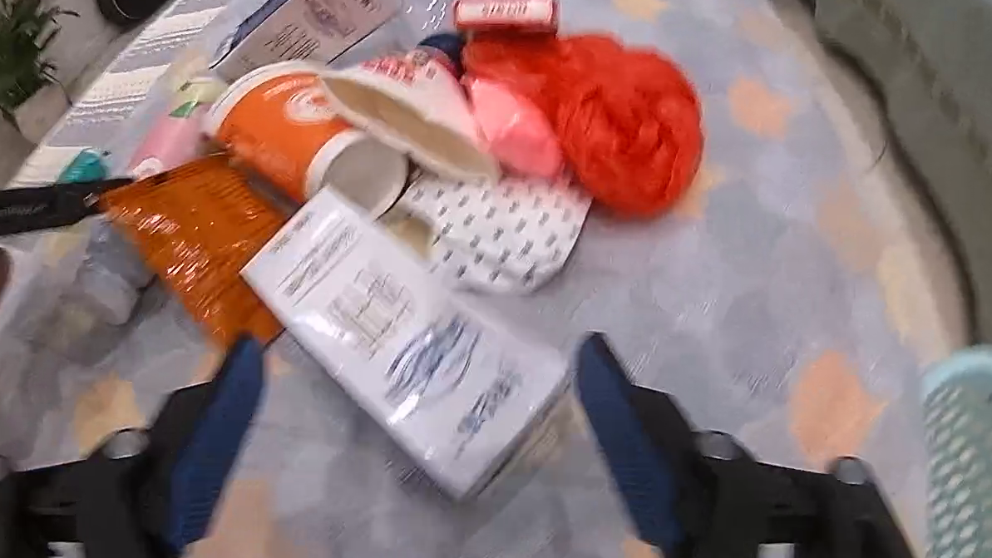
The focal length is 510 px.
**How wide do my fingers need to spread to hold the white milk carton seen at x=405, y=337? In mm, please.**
51

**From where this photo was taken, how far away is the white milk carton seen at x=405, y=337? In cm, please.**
17.3

